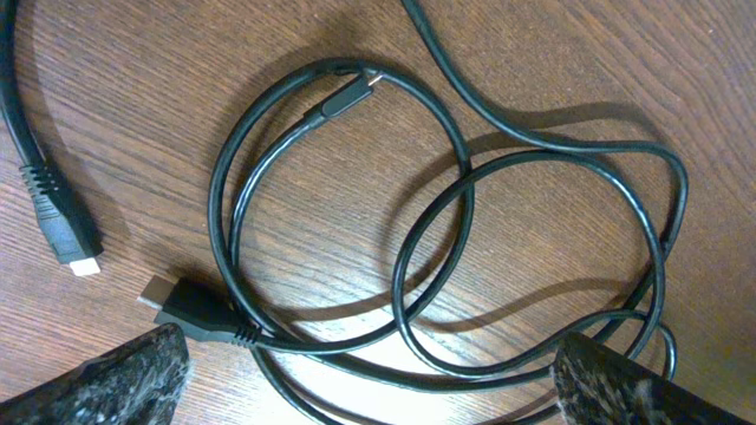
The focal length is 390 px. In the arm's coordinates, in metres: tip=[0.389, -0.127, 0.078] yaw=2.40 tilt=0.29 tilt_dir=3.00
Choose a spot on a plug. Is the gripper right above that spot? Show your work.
Plug: at (190, 306)
Spot straight below the gripper: (331, 233)
Gap right in the image ~ -0.061 m
Gap up in the image ~ -0.024 m
Image right, in the arm's axes = (cos(yaw), sin(yaw)) = (cos(2.40), sin(2.40)) = (-0.737, 0.675)
Image up, in the arm's axes = (-sin(yaw), cos(yaw)) = (-0.675, -0.737)
Move = gap right * image right + gap up * image up = -0.061 * (-0.737, 0.675) + (-0.024) * (-0.675, -0.737) = (0.061, -0.023) m
New position = tip + move = (0.389, -0.127) + (0.061, -0.023) = (0.450, -0.150) m
Length of the move = sqrt(0.061**2 + (-0.023)**2) = 0.065 m
Lined up (within 0.02 m)? 0.065 >= 0.02, so no
